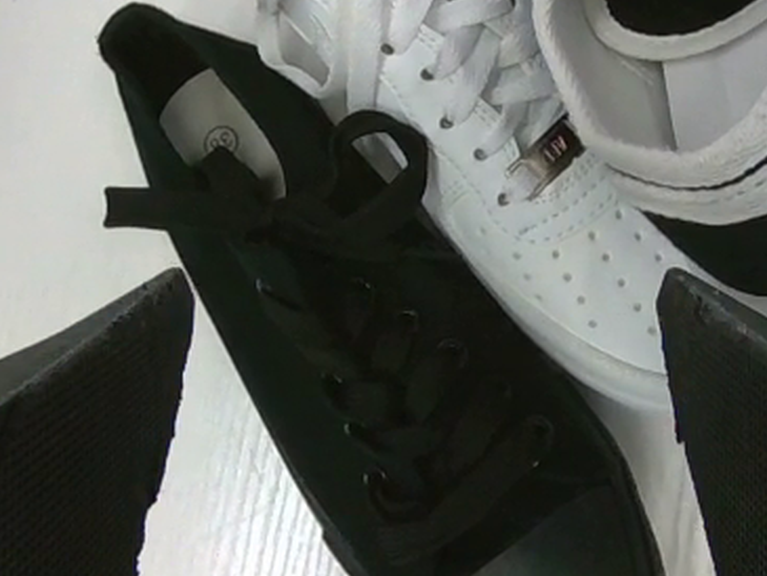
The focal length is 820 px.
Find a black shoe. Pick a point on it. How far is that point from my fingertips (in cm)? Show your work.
Where the fingertips would meet: at (420, 294), depth ≈ 14.9 cm
Black shoe: at (469, 492), depth ≈ 22.3 cm
Ahead = object depth - fingertip depth = 22.3 - 14.9 = 7.4 cm
Right of the fingertips ≈ 1.2 cm
Down from the fingertips ≈ 6.4 cm
Total distance = sqrt(ahead^2 + right^2 + down^2) = sqrt(7.4^2 + 1.2^2 + 6.4^2) = 9.9 cm
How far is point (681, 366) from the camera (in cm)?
13.4
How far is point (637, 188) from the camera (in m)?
0.166
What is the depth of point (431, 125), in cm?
22.8
